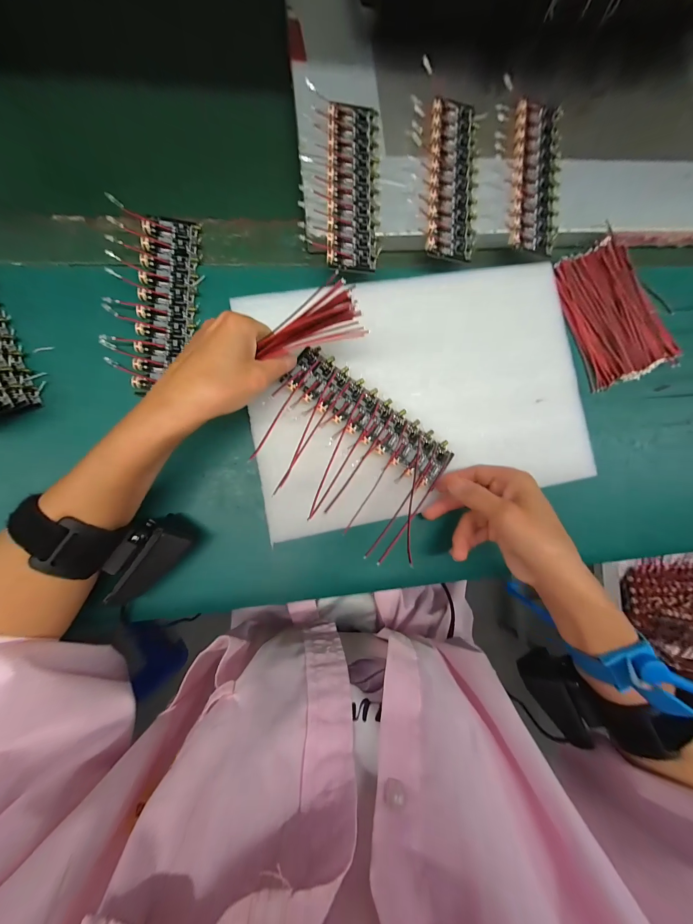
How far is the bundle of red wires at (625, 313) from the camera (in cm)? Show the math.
Opposite edges: (577, 255), (640, 377)
Physical size: about 14.0 cm
Size in the image = sqrt((640 - 577)^2 + (377 - 255)^2) = 137 px
Focal length: about 310 px
Distance = focal length * physical size / size in the image = 310 * 14.0 / 137 = 31.7 cm
